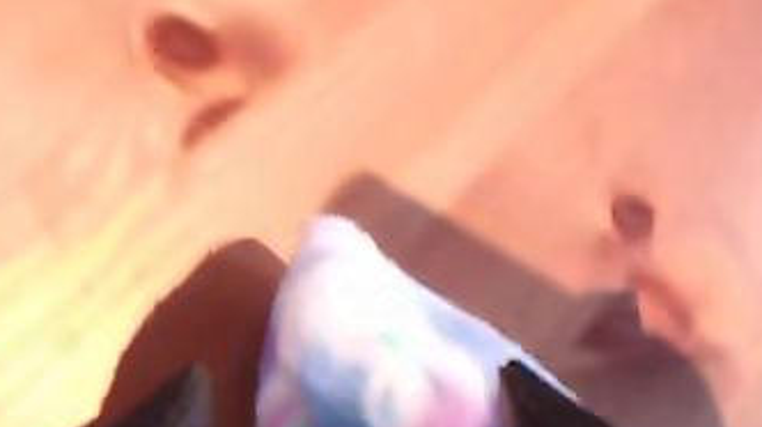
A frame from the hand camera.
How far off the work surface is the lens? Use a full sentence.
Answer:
The camera is 18.5 cm above the work surface.
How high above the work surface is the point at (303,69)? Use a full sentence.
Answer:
Measured up from the work surface, the point at (303,69) is at 0.0 cm.
